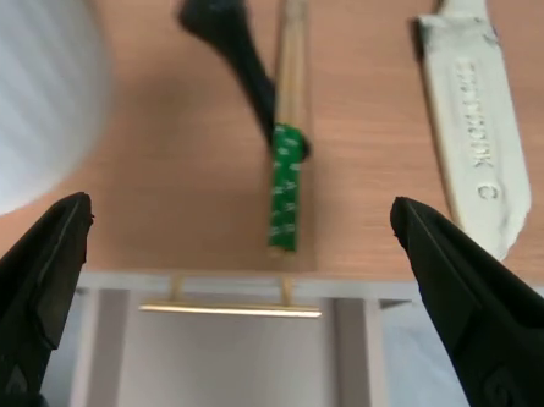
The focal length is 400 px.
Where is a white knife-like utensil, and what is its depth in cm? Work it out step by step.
Location: (472, 120)
Edge pixels: (434, 137), (516, 120)
Apparent size = sqrt((516 - 434)**2 + (137 - 120)**2) = 84 px
Real size ~ 4.6 cm
Depth = focal length * real size / apparent size = 400 * 4.6 / 84 = 21.9 cm
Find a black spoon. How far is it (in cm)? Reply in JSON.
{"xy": [235, 59], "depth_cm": 23.5}
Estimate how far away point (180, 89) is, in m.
0.24
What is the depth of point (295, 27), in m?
0.25
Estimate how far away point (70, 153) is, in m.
0.22
